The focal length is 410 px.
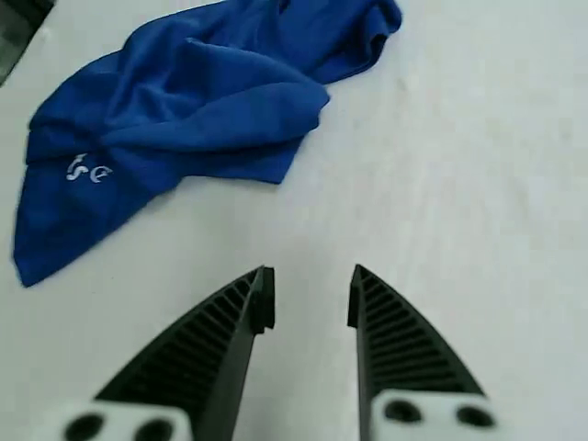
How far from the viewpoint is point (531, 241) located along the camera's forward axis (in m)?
0.18

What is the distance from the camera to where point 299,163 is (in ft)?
0.79

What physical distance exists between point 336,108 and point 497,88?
8.6cm

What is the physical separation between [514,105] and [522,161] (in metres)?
0.03

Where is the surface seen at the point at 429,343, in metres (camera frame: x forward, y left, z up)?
(0.096, -0.031, -0.028)

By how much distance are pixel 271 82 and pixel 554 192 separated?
151 mm

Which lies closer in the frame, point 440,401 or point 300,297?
point 440,401

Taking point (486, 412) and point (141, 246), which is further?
point (141, 246)

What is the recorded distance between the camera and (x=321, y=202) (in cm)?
22.4

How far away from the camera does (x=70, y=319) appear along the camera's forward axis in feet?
0.84

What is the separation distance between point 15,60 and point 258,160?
1.146ft

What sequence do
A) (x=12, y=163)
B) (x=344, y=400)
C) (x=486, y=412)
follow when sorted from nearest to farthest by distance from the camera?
(x=486, y=412), (x=344, y=400), (x=12, y=163)

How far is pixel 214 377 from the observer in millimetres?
87

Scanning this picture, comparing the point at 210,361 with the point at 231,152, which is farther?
the point at 231,152

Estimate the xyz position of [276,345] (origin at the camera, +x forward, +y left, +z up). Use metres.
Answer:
(0.200, 0.009, -0.060)

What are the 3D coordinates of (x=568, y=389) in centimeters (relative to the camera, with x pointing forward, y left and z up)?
(15.2, -10.1, -6.2)

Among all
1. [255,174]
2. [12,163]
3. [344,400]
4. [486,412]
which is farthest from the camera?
[12,163]

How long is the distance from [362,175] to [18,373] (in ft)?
0.78

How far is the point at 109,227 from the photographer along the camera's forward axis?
0.868 feet

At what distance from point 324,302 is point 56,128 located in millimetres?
202

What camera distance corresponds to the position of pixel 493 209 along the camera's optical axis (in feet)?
0.62

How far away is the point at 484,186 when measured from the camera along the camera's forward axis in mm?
196

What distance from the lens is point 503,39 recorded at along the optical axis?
0.746ft
